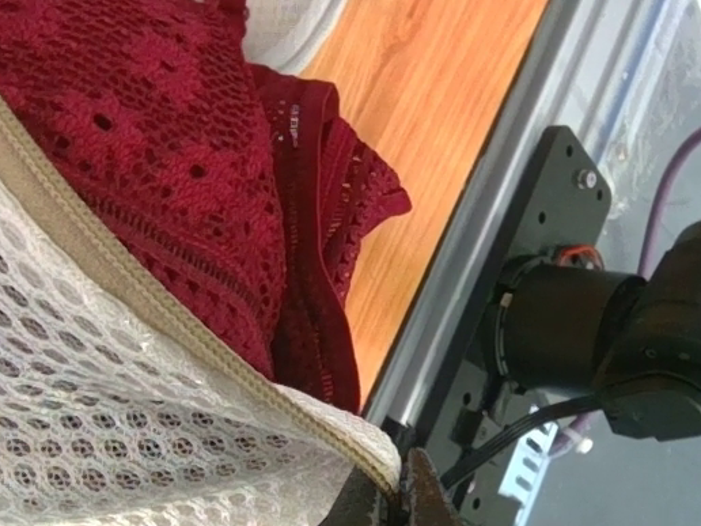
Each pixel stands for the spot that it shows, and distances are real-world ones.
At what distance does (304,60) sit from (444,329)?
14.6cm

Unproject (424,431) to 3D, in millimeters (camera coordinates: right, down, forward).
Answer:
(34, 78, 399)

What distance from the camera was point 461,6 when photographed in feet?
1.316

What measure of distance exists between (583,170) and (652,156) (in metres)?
0.093

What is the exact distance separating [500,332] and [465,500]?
0.278 feet

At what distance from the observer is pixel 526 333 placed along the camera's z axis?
0.407m

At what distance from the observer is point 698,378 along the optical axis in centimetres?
33.2

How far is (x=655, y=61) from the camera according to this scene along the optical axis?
521 mm

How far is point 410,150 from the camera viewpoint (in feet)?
1.265

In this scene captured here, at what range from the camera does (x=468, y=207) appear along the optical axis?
422 mm

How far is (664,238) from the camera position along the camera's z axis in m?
0.557

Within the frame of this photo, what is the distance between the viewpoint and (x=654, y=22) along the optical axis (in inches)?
20.35

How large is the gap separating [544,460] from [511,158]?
0.170m

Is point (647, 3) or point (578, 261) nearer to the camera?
point (578, 261)

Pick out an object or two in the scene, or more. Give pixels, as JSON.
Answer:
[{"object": "bra", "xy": [131, 121]}]

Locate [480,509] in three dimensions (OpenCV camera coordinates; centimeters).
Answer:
(6.6, 12.5, 43.5)

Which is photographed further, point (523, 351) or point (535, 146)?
point (535, 146)

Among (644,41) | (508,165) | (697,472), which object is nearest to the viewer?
(508,165)
